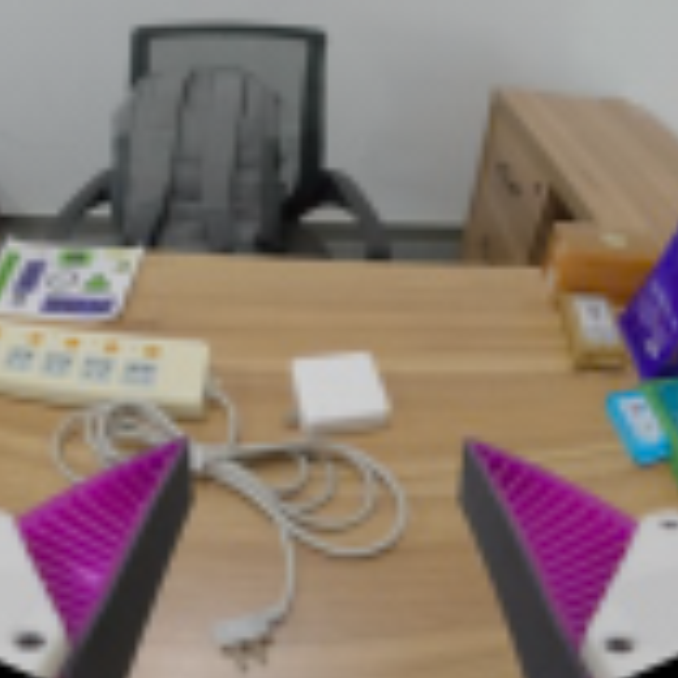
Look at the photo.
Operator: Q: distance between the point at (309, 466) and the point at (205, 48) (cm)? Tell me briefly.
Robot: The estimated distance from the point at (205, 48) to the point at (309, 466) is 90.7 cm.
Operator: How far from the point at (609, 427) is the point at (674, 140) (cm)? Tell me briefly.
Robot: The point at (609, 427) lies at a distance from the point at (674, 140) of about 100.8 cm.
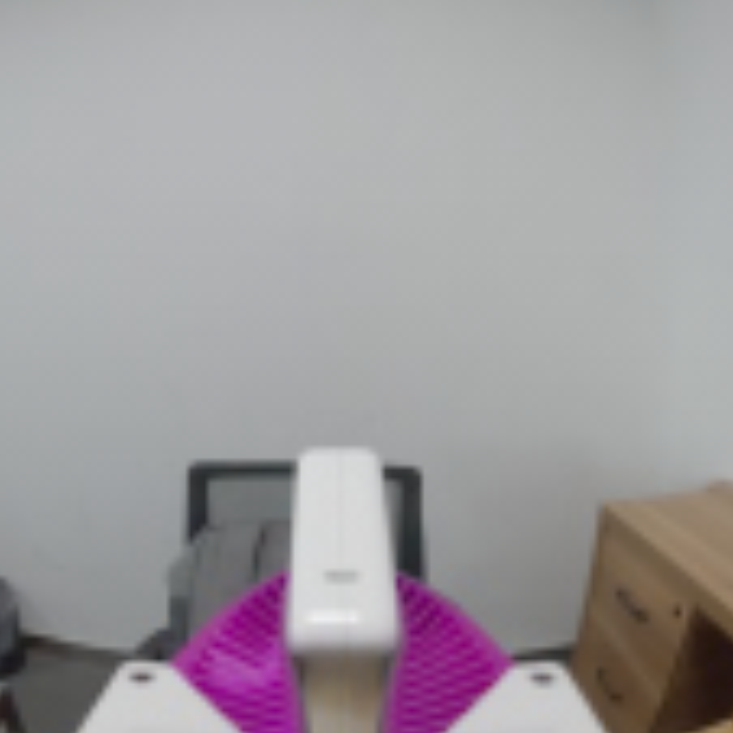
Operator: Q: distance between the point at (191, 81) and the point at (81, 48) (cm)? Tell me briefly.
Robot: The estimated distance from the point at (81, 48) to the point at (191, 81) is 37.0 cm.
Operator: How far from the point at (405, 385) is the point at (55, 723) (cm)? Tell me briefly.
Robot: The point at (405, 385) lies at a distance from the point at (55, 723) of about 139.7 cm.
